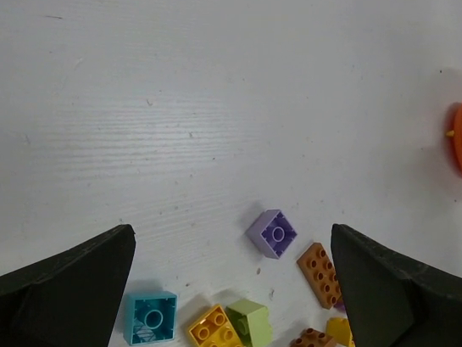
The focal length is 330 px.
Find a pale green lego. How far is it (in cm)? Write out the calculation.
Location: (251, 323)
Opposite edges: (240, 299), (266, 346)
Size in pixels = sqrt((266 - 240)**2 + (346 - 299)**2) = 54 px
Real size ~ 4.3 cm
Depth = focal length * real size / size in pixels = 330 * 4.3 / 54 = 26.3 cm
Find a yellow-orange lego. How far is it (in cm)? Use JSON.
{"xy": [221, 344], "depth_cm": 25.9}
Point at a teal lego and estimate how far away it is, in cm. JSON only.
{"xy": [150, 316], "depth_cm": 23.2}
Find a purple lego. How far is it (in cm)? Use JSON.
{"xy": [273, 233], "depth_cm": 30.0}
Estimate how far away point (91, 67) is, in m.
0.236
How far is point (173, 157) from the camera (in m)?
0.266
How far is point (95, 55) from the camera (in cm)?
23.8
